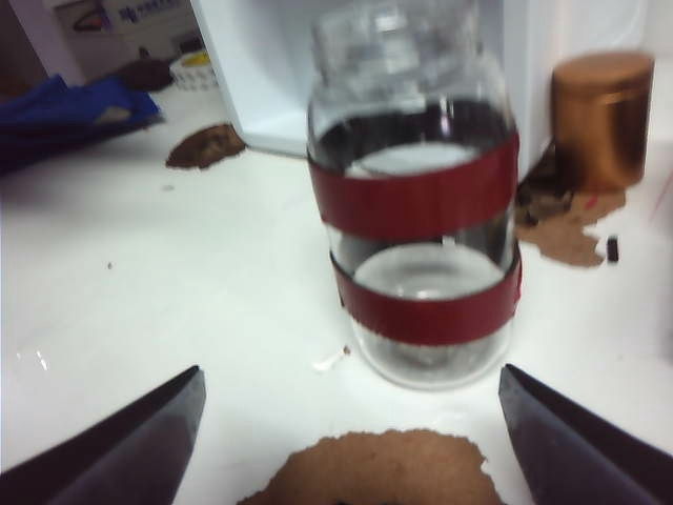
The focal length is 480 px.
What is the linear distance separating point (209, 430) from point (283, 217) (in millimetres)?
153

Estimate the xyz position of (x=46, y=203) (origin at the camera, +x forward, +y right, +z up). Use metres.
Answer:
(0.404, -0.249, 0.040)

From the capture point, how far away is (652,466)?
0.213ft

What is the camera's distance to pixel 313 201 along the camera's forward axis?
31.5cm

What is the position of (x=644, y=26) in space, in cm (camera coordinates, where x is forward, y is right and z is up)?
(38.5, 24.3, 18.1)

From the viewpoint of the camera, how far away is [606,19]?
0.31m

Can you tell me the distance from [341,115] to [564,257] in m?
0.15

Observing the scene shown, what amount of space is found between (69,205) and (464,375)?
0.35 meters

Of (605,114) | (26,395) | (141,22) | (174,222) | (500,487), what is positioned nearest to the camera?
(500,487)

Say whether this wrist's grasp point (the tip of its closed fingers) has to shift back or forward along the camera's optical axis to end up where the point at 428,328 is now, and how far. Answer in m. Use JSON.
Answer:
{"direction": "forward", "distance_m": 0.057}

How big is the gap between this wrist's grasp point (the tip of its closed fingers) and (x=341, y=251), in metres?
0.07

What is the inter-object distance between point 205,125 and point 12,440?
0.36 meters

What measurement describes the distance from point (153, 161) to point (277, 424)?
0.33 m

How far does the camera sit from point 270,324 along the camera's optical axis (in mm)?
226

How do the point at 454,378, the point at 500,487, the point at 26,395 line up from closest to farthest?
the point at 500,487 < the point at 454,378 < the point at 26,395

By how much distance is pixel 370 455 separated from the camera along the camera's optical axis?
16.4cm

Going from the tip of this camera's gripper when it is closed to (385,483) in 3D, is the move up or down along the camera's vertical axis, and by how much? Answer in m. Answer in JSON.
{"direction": "down", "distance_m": 0.038}

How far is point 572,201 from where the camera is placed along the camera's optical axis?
0.27 m

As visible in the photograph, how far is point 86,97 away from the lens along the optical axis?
0.52m

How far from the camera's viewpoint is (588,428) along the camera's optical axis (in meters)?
0.07

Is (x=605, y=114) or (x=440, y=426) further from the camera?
(x=605, y=114)

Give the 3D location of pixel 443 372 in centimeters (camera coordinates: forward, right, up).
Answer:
(17.1, 3.6, -4.3)

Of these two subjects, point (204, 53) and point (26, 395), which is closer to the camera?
point (26, 395)

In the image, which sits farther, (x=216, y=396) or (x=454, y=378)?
(x=216, y=396)

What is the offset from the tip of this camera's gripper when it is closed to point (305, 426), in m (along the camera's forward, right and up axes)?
(0.082, -0.005, -0.028)

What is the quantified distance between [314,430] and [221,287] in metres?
0.11

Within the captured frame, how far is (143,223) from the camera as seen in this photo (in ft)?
1.11
